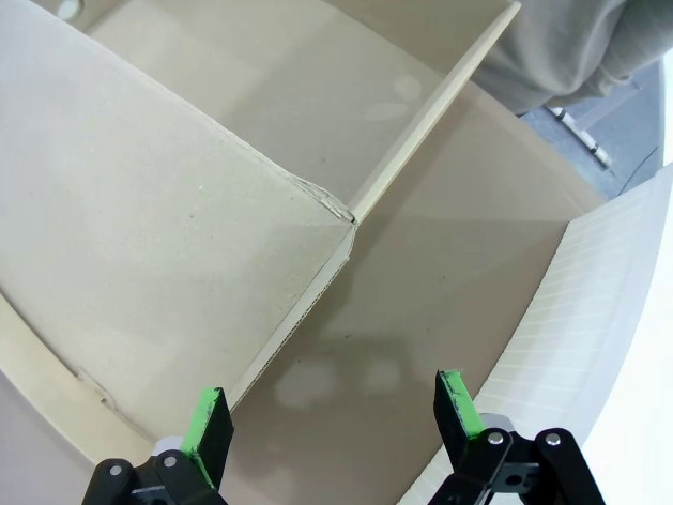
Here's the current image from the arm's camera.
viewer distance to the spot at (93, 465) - 24.4 cm.
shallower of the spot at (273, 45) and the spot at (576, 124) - The spot at (273, 45).
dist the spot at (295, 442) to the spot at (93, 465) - 17.9 cm.
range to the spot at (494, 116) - 28.4 cm.
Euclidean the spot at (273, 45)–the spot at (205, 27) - 6.6 cm.
